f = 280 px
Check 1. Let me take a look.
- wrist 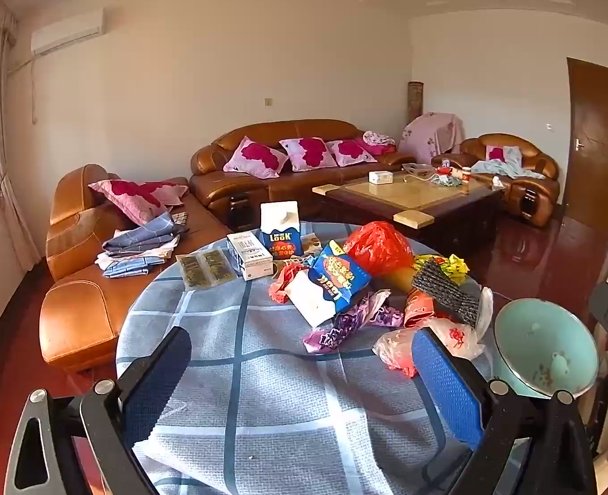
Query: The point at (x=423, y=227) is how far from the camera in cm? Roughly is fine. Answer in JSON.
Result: {"answer_cm": 115}
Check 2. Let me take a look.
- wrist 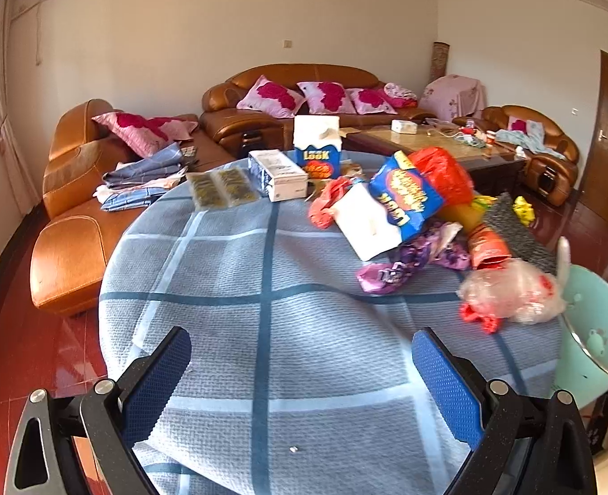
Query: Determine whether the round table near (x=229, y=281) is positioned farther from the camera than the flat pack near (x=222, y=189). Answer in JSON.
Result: {"answer": false}
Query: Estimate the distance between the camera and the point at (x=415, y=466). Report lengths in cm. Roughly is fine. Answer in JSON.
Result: {"answer_cm": 12}
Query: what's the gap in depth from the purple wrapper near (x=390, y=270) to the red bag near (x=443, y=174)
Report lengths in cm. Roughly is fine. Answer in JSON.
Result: {"answer_cm": 6}
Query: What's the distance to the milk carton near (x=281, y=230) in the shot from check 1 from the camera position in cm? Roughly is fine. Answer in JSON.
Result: {"answer_cm": 51}
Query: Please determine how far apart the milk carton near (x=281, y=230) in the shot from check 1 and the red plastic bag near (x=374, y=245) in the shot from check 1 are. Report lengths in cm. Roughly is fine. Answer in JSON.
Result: {"answer_cm": 18}
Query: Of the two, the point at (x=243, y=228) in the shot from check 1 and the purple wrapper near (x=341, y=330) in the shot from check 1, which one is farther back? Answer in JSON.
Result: {"answer": "point at (x=243, y=228) in the shot from check 1"}
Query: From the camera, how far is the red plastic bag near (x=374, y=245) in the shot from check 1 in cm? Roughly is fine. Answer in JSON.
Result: {"answer_cm": 42}
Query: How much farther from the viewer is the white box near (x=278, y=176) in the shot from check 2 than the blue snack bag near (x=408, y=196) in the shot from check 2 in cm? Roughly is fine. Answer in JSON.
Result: {"answer_cm": 12}
